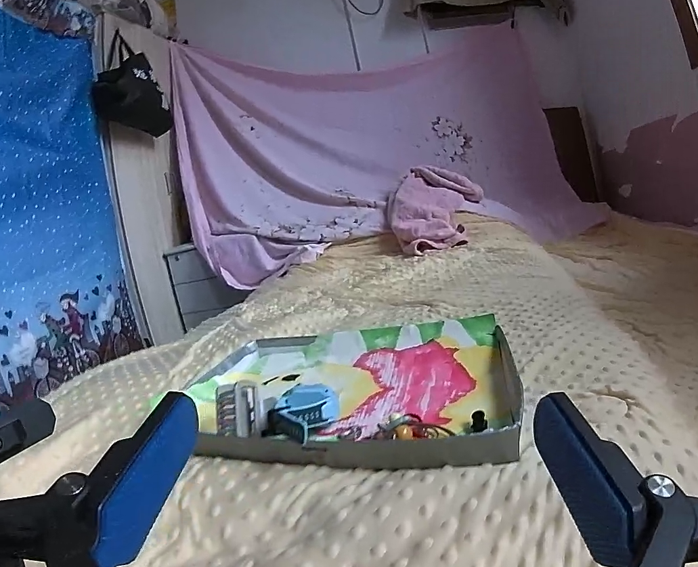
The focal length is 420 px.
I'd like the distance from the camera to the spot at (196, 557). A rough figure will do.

24 cm.

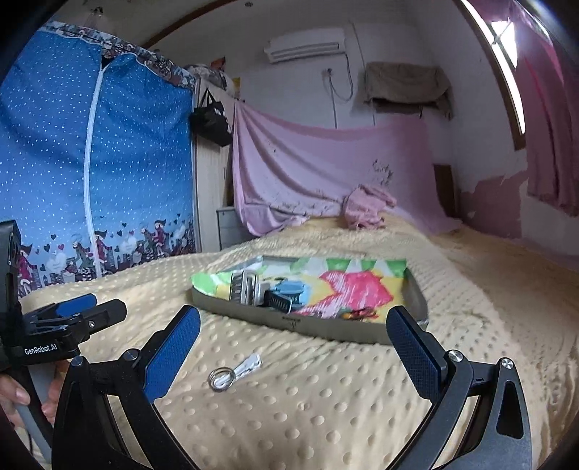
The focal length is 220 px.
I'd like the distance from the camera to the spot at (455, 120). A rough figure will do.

123 cm.

